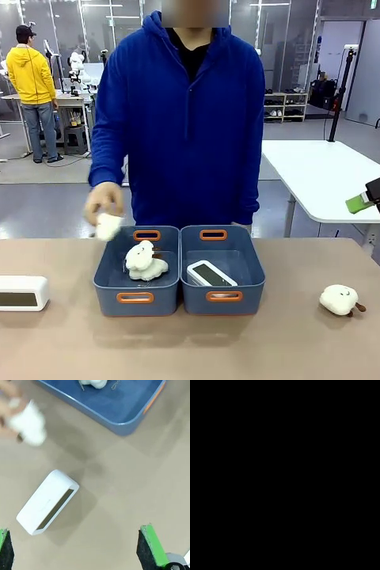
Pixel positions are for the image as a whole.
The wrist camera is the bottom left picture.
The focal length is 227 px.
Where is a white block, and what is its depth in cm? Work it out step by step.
Pixel: (46, 510)
Endpoints: (25, 530), (68, 476)
Size in the image = √((68 - 25)² + (530 - 476)²) = 69 px
Actual size ≈ 13.6 cm
Depth = focal length · actual size / size in the image = 227 · 13.6 / 69 = 44.7 cm
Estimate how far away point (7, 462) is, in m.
0.539
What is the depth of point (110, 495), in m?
0.464
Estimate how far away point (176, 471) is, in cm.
43.4
